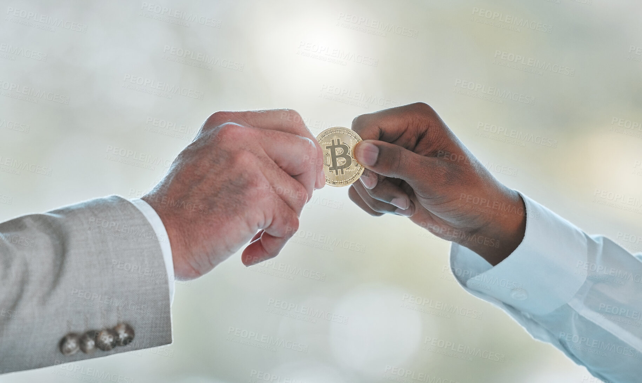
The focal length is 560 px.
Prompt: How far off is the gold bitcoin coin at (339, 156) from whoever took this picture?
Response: 372 mm

